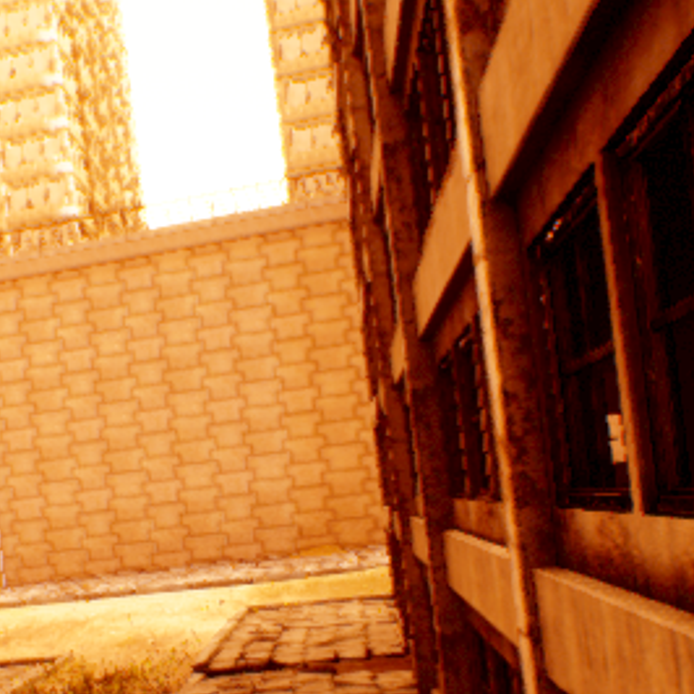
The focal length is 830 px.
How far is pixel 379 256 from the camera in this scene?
1608 cm

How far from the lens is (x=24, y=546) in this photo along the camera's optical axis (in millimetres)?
44131

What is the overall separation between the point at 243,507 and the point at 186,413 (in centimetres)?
610

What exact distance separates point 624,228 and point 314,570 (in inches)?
1268

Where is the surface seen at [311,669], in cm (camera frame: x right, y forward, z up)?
(-79, 1817, -732)

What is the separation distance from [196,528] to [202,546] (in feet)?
3.45

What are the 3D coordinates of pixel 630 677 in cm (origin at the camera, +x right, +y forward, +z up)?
(119, 370, -144)

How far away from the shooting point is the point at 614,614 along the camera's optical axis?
3854 mm

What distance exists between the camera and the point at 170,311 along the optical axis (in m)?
46.5

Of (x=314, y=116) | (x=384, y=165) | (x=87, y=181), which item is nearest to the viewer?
(x=384, y=165)

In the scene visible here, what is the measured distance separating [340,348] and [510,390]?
40664 millimetres

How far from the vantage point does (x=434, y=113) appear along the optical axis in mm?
9358

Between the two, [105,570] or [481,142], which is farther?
[105,570]

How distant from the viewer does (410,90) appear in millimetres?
10306

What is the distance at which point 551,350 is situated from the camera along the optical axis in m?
5.41

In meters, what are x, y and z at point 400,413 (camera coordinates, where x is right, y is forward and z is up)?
(0.85, 15.61, -1.30)

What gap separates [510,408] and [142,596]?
31.2 m

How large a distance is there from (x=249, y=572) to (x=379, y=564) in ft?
20.7

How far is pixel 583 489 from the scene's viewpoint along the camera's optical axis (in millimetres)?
5017

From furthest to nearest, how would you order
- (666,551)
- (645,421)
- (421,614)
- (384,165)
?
(421,614) → (384,165) → (645,421) → (666,551)

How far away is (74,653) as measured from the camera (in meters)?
25.6

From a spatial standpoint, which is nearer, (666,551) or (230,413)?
(666,551)

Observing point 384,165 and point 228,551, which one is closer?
point 384,165
